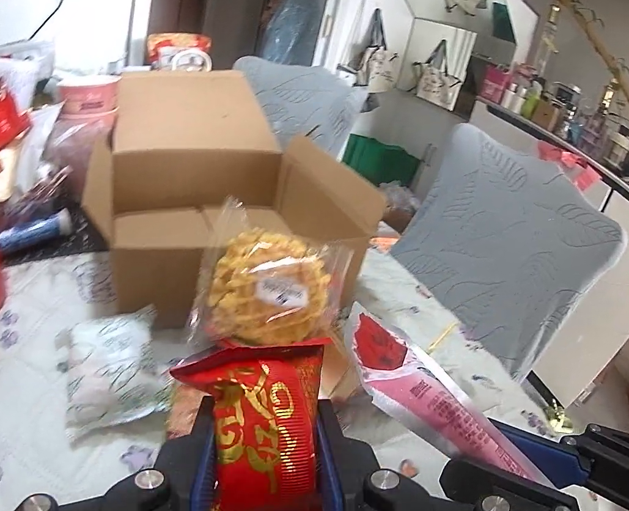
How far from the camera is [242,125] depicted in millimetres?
520

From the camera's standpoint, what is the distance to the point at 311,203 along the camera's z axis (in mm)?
457

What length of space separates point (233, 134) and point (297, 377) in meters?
0.46

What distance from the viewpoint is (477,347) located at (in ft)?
1.31

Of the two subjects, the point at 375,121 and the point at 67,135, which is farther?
the point at 375,121

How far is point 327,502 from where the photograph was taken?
7.5 cm

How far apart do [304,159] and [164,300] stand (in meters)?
0.27

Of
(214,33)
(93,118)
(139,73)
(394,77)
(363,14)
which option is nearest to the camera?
(93,118)

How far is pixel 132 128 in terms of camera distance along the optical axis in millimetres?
442

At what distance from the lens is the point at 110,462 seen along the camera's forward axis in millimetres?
188

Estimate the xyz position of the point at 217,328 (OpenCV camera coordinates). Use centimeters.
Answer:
(-6.7, 5.0, 25.2)

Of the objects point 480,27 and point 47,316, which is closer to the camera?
point 47,316

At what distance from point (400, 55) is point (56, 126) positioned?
7.415 ft

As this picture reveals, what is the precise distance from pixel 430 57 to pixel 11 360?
2690mm

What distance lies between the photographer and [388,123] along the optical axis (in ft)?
7.78

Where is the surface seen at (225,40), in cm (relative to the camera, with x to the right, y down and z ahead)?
(-72.0, -197.8, 294.2)

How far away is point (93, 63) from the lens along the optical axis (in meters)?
0.80

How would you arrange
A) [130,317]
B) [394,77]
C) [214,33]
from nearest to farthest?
[130,317]
[394,77]
[214,33]

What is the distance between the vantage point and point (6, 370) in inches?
8.41

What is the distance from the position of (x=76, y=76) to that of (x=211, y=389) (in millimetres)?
748

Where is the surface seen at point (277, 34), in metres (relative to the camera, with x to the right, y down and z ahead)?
(-0.172, -1.329, 1.960)

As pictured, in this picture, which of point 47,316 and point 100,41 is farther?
point 100,41

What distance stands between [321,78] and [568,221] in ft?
1.99
